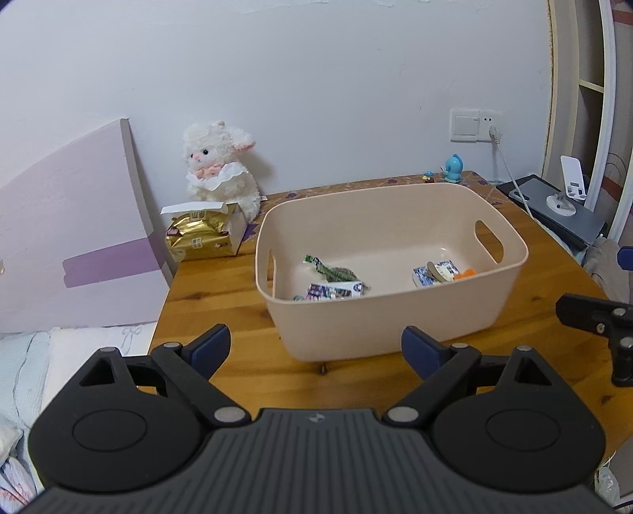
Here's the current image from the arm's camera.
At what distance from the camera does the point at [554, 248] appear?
about 418 mm
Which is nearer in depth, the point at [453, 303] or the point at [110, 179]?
the point at [453, 303]
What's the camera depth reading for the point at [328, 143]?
about 648 mm
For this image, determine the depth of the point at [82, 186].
about 538 mm
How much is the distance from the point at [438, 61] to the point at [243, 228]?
about 591 mm
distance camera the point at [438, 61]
about 541 mm
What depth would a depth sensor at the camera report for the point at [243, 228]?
about 565 mm
